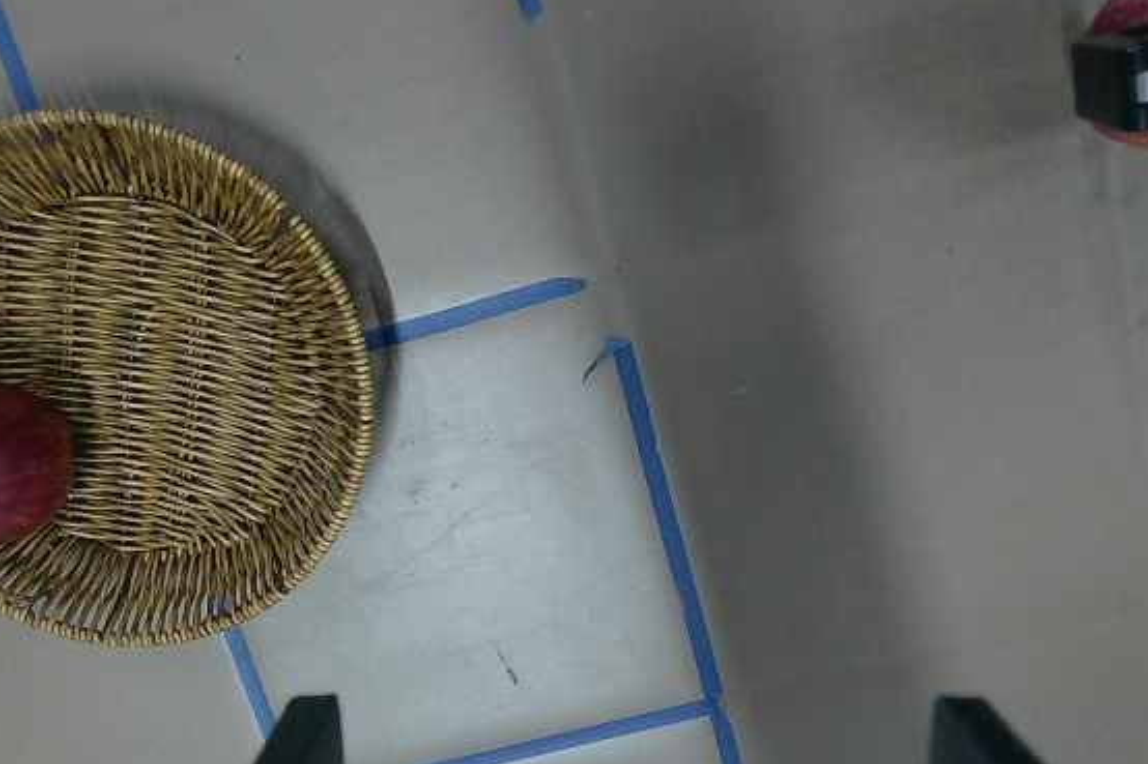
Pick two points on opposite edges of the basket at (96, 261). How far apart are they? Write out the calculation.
Actual span: about 24.9 cm
Edge pixels: (120, 116), (120, 642)
Span in the image = 642 - 116 = 526 px
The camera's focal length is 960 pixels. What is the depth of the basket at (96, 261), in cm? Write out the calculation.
Distance from the camera = focal length * actual span / span in the image = 960 * 24.9 / 526 = 45.4 cm
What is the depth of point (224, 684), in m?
0.505
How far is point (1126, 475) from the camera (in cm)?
47.4
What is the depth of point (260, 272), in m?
0.447
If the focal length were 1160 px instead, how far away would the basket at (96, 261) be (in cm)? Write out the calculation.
Distance from the camera = focal length * actual span / span in the image = 1160 * 24.9 / 526 = 54.9 cm
